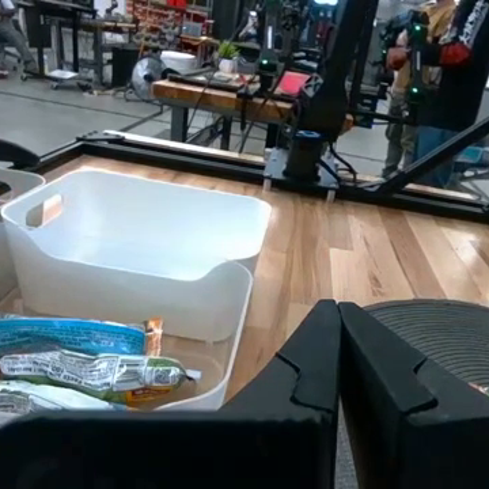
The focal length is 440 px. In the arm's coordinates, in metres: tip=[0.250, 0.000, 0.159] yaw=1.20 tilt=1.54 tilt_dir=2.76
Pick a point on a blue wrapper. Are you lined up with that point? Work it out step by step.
Blue wrapper: at (8, 334)
Spot straight below the gripper: below the image
Offset right in the image ≈ -0.186 m
Offset up in the image ≈ 0.150 m
Image right, in the arm's axes = (cos(yaw), sin(yaw)) = (cos(1.20), sin(1.20)) = (0.362, 0.932)
Image up, in the arm's axes = (-sin(yaw), cos(yaw)) = (-0.932, 0.362)
Move = offset right × image right + offset up × image up = -0.186 × (0.362, 0.932) + 0.150 × (-0.932, 0.362) = (-0.207, -0.119) m
New position = tip + move = (0.250, 0.000) + (-0.207, -0.119) = (0.043, -0.119) m
Distance to move = √((-0.207)² + (-0.119)²) = 0.239 m
Lined up (within 0.02 m)? 0.239 ≥ 0.02, so no
